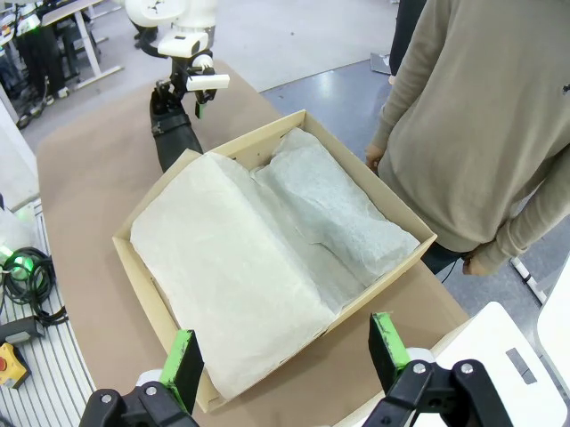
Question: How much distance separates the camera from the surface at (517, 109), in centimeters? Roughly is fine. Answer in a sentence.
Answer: Along the camera's viewing axis, the surface at (517, 109) is 32 centimeters out.

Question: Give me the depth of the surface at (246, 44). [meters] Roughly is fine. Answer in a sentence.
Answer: In this image, the depth of the surface at (246, 44) is roughly 2.32 meters.

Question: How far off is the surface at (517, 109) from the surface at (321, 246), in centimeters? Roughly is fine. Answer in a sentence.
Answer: Measured in 3D, the distance from the surface at (321, 246) to the surface at (517, 109) is 36 centimeters.

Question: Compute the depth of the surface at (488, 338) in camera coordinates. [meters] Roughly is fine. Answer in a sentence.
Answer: The distance between the lens and the surface at (488, 338) is 0.34 meters.

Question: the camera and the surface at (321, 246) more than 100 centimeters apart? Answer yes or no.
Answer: No

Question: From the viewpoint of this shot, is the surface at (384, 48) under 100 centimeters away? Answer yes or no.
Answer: No

